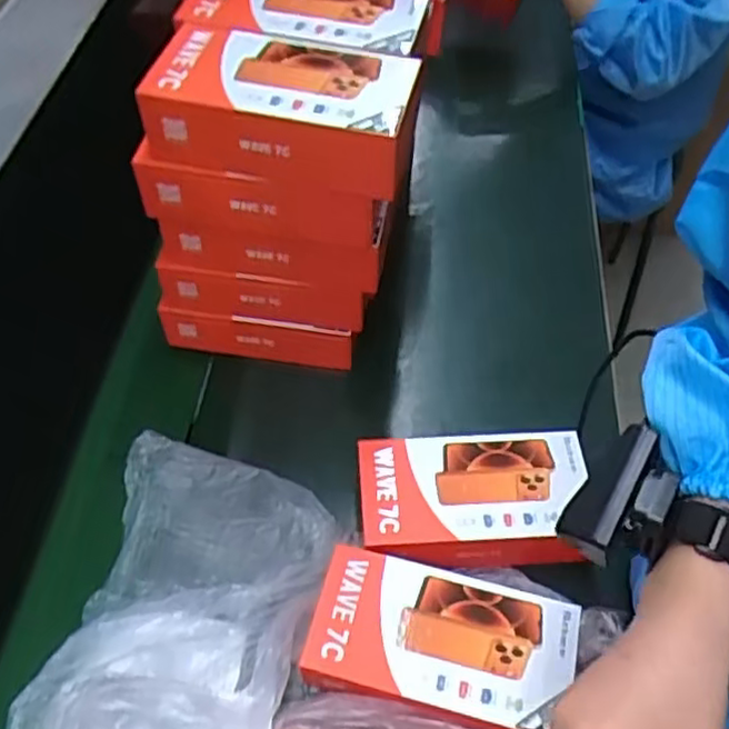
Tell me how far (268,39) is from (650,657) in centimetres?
49.3

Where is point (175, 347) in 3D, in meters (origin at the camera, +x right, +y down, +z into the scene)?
(-0.190, -0.017, 0.744)

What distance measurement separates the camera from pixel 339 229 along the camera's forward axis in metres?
0.580

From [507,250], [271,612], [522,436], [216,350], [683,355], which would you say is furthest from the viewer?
[507,250]

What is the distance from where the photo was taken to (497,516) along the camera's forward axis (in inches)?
22.43

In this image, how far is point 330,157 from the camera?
0.518m

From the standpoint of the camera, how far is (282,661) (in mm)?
486

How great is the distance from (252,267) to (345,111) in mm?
180

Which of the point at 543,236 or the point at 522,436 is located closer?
the point at 522,436

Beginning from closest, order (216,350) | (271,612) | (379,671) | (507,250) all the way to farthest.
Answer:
(379,671)
(271,612)
(216,350)
(507,250)

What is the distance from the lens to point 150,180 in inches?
22.55

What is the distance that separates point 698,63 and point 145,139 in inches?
30.33

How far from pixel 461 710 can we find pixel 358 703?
68 mm

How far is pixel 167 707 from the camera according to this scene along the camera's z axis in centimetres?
42.4

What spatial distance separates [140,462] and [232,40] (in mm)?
336

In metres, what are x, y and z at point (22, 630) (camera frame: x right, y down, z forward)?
(-0.338, 0.263, 0.732)

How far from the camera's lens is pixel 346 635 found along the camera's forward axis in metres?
0.514

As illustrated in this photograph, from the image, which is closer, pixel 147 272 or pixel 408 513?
pixel 408 513

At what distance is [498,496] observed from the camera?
0.581 m

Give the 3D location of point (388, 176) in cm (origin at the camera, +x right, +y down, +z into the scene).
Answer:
(1.7, -13.1, 51.3)

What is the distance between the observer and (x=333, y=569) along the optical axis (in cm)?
54.5

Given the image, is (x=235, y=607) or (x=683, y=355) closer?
(x=683, y=355)

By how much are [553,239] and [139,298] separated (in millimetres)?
679
